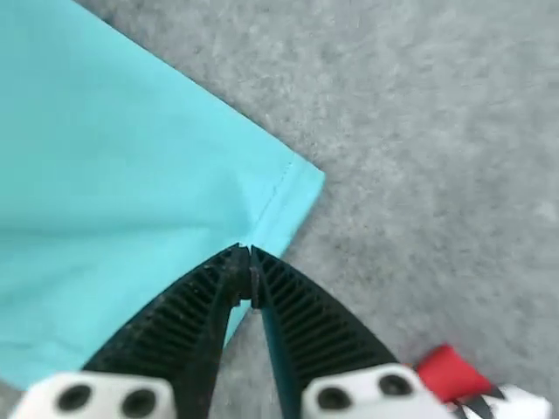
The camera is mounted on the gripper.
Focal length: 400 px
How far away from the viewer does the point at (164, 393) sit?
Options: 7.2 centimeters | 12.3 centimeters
7.2 centimeters
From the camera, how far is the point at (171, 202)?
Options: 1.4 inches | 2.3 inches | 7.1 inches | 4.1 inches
7.1 inches
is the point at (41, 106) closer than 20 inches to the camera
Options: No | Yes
Yes
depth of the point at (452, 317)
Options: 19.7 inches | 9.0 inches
9.0 inches
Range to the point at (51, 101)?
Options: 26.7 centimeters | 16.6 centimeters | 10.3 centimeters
16.6 centimeters
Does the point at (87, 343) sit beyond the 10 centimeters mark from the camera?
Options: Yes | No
Yes
